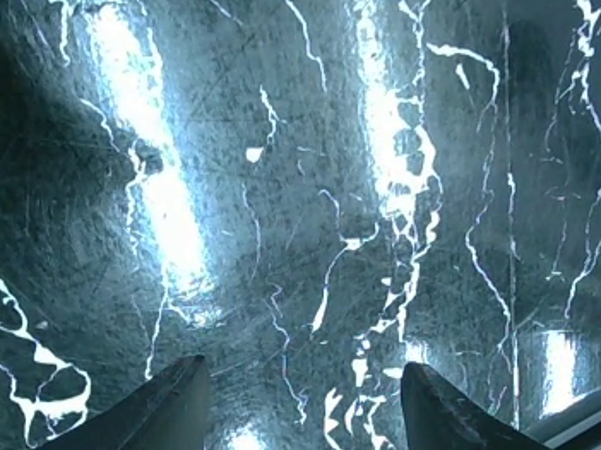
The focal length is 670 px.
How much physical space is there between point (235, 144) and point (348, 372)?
0.115 m

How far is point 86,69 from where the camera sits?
0.675ft

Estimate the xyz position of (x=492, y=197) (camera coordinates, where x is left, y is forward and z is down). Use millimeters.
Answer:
(-84, 292, -12)

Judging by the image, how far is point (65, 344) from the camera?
228 mm

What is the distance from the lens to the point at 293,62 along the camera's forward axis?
0.767ft

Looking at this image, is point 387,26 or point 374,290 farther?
point 374,290

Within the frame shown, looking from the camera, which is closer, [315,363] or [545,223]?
[315,363]

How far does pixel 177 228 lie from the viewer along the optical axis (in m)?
0.233

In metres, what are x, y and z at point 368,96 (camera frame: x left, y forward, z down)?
(-0.025, 0.251, -0.047)

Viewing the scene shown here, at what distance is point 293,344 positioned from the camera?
27.0cm

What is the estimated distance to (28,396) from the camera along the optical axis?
22.7 centimetres

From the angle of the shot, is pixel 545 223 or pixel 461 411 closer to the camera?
pixel 461 411

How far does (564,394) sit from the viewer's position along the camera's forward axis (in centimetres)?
36.0

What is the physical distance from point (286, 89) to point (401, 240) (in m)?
0.082

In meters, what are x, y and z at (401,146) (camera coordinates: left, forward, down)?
(-0.039, 0.263, -0.030)

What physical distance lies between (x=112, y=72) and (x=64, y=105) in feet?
0.057

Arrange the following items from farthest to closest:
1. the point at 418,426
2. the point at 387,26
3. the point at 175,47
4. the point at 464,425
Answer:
1. the point at 387,26
2. the point at 175,47
3. the point at 418,426
4. the point at 464,425

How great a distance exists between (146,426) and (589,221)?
0.283 m

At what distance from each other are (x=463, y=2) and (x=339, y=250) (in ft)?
0.341

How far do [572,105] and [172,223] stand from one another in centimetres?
18.3

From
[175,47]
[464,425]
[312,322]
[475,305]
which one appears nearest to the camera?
[464,425]

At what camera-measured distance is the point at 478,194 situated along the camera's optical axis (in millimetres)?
288

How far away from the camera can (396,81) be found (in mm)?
254
